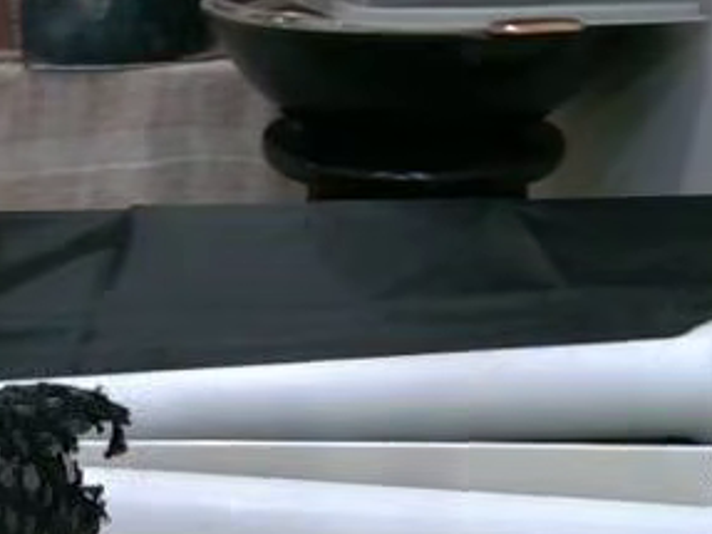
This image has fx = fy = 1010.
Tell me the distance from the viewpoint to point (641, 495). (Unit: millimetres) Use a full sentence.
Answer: Point (641, 495) appears at a camera distance of 296 millimetres.
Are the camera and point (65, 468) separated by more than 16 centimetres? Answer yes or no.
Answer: no
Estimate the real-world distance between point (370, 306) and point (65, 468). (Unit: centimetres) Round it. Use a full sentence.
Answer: The distance separating point (370, 306) and point (65, 468) is roughly 40 centimetres.
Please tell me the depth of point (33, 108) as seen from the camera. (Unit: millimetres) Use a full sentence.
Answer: Point (33, 108) lies at roughly 1057 millimetres from the camera.
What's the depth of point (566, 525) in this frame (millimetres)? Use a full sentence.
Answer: The depth of point (566, 525) is 276 millimetres.
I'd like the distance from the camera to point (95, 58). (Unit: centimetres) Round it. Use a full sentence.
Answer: The camera sees point (95, 58) at a depth of 106 centimetres.
